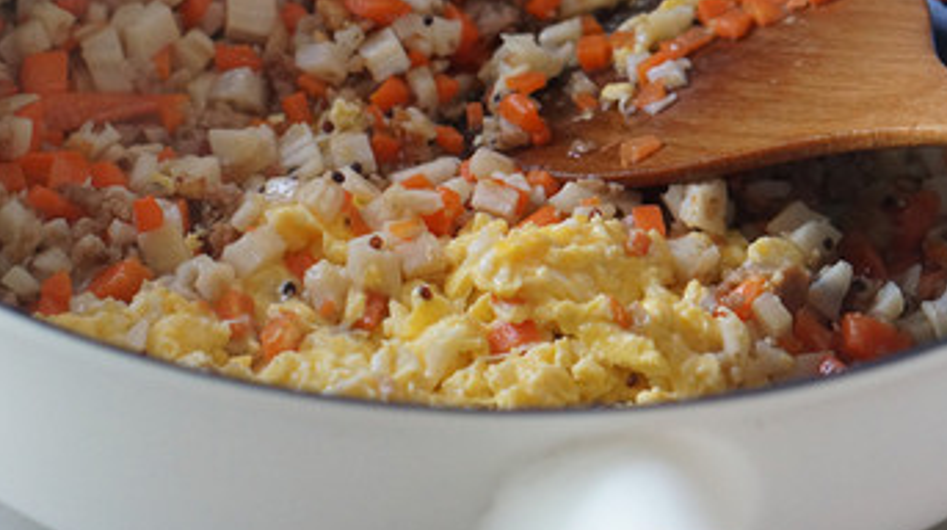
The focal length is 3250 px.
Report the depth value at point 796,329.
56.1 cm
What's the z-distance of the food in pan near 385,128 from the camera?
62.9 cm
quick check: point 307,59 or the scrambled egg near 456,313 closer to cam?
The scrambled egg near 456,313
Depth to point 462,59, please.
64.7 cm
What's the distance to point 633,180 from the camera position?
59.5 cm
Measure how far the scrambled egg near 456,313 and the food in pan near 385,128 are from each other.
8.1 cm
Estimate the distance that separates point 462,59 and point 633,180.
6.4 cm
Point 796,329 from point 307,59, distance?
12.5 cm
